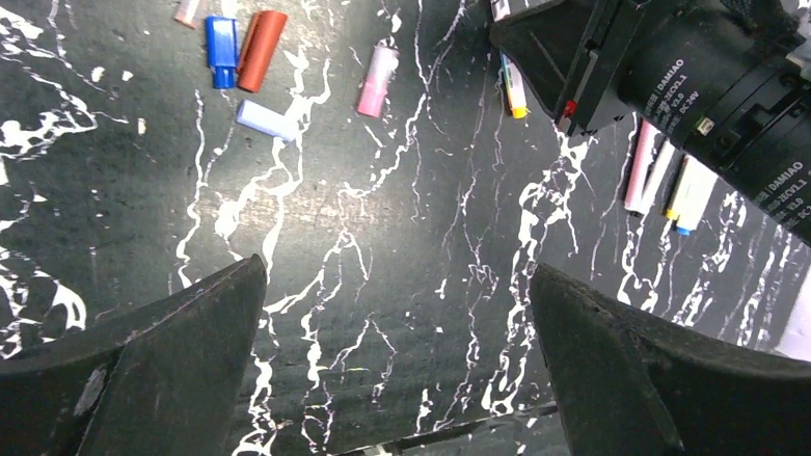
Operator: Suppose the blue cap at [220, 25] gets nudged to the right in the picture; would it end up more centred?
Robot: Yes.
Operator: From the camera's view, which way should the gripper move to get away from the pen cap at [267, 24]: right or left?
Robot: Right.
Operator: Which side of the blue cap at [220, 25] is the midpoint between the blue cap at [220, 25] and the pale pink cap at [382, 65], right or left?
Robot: Right.
